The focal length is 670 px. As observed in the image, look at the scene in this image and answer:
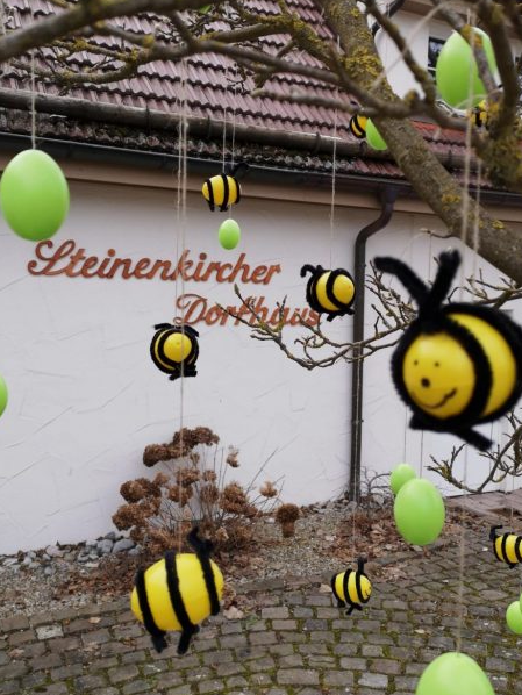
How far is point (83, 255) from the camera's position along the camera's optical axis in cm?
559

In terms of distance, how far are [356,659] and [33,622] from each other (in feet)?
7.19

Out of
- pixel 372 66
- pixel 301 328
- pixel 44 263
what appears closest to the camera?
pixel 372 66

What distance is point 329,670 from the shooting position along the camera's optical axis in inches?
160

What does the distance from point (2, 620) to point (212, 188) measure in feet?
10.9

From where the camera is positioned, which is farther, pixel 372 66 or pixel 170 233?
pixel 170 233

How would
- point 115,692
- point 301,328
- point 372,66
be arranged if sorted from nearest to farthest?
point 372,66
point 115,692
point 301,328

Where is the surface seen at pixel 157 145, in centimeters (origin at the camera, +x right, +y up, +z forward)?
(-85, 166, 546)

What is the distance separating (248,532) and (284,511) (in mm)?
386

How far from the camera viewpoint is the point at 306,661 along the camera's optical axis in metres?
4.15

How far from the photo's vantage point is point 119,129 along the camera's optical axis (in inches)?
212

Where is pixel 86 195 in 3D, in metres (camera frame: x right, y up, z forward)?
(-1.46, 1.27, 5.53)

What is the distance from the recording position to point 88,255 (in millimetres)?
5612

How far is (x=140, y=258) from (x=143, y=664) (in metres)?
3.25

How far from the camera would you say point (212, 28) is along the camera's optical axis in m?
6.46

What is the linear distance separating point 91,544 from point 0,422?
132 cm

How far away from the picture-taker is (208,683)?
153 inches

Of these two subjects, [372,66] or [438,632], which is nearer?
[372,66]

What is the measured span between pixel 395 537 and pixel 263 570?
1.51 meters

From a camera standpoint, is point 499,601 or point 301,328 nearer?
point 499,601

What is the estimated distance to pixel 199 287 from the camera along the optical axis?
614cm

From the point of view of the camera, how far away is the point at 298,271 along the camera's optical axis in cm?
670

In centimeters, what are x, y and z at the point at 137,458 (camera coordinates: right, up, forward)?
(-110, -99, 596)
